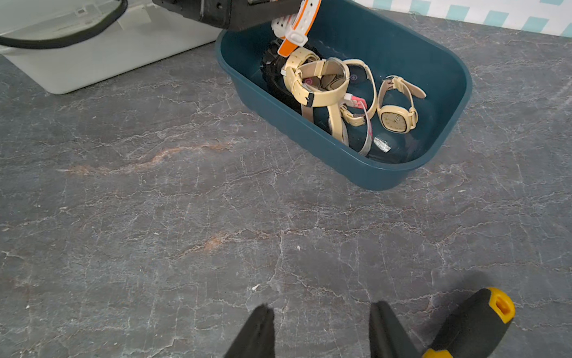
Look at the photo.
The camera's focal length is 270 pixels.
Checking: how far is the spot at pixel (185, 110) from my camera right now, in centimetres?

33.5

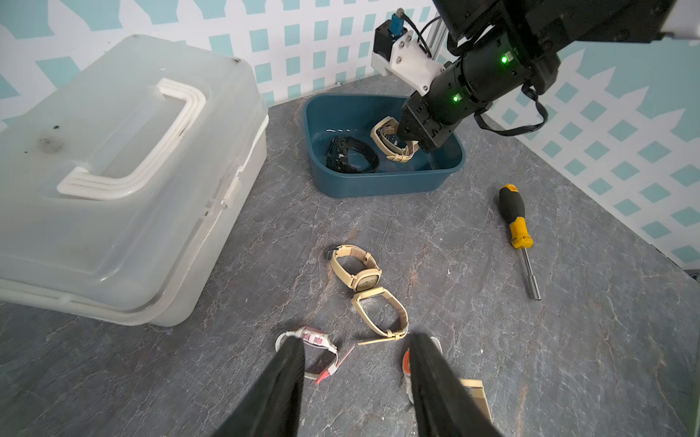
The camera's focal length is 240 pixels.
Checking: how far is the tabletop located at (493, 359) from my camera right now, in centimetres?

29.4

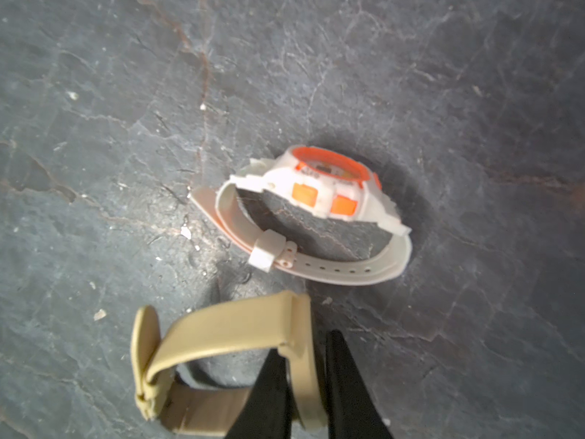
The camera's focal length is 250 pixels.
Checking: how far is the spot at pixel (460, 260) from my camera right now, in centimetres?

9.0

